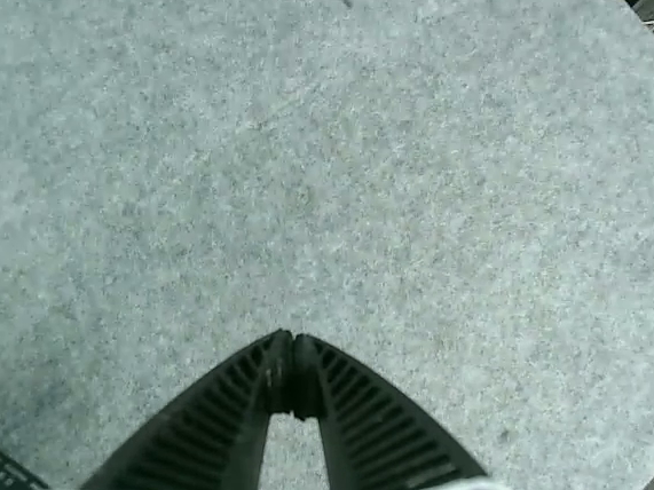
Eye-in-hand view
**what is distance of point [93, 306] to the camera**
26.2 cm.

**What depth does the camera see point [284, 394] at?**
11.7 cm.

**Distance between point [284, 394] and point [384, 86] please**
23.8 cm.

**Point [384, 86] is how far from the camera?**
31.1 cm.

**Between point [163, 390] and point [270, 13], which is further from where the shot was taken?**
Point [270, 13].

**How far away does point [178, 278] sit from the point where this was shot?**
27.0 cm.

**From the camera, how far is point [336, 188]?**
29.3 cm.

